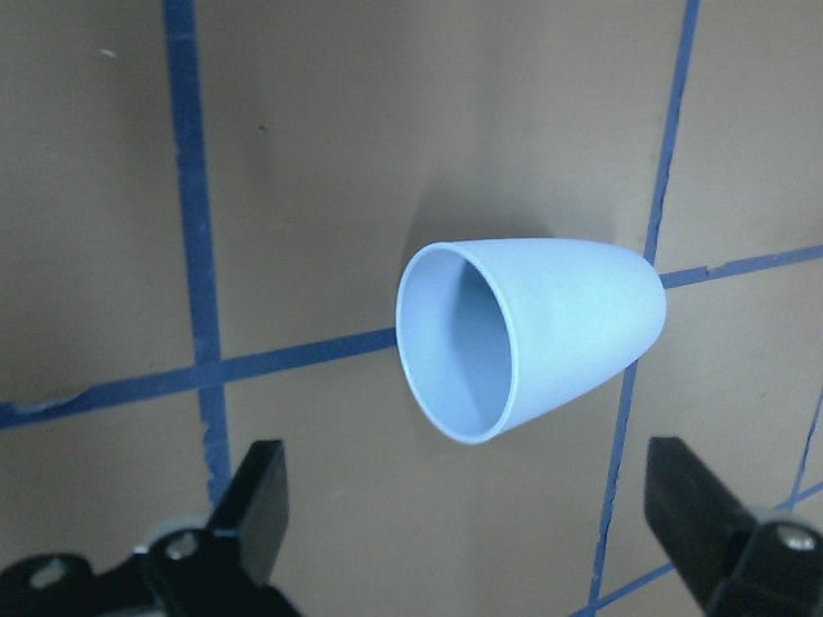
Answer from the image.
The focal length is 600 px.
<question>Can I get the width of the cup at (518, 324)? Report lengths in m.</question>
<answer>I'd say 0.072 m.</answer>
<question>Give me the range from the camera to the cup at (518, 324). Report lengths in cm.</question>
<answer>Around 20.8 cm.</answer>
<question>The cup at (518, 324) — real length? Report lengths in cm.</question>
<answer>Probably 11.4 cm.</answer>
